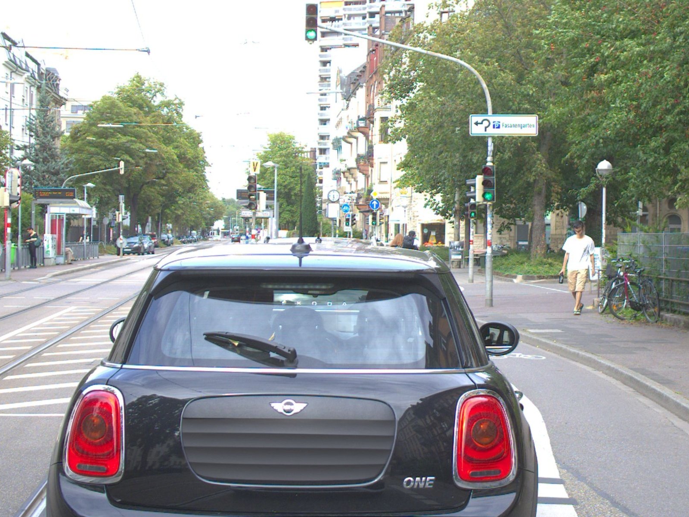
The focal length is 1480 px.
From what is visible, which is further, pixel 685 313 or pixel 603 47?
pixel 685 313

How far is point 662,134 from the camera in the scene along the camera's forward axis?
19595 millimetres

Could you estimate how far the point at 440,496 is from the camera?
465cm

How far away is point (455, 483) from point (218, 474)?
748 millimetres

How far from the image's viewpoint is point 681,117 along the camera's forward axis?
1781cm

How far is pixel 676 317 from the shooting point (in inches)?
940

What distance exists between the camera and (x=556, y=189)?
178 feet

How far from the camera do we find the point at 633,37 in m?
20.0

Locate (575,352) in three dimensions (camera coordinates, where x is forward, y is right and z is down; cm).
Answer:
(1904, 298, 121)

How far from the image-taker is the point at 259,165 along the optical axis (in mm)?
46101

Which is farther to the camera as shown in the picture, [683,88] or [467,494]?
[683,88]

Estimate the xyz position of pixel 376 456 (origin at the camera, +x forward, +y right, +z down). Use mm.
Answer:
(4659, 100, 620)

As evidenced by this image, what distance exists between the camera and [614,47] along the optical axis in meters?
19.5

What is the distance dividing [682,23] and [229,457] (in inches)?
559

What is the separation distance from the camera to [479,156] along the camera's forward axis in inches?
2145

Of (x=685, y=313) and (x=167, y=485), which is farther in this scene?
(x=685, y=313)

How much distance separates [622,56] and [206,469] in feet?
51.6

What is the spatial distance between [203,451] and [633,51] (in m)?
15.8

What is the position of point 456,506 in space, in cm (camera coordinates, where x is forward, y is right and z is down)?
(461, 35, 77)

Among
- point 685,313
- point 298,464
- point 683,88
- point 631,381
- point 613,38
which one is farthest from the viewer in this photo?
point 685,313

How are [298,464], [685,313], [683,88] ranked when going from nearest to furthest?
[298,464]
[683,88]
[685,313]

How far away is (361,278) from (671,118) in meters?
13.9

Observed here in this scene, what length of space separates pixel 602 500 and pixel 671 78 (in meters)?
10.2
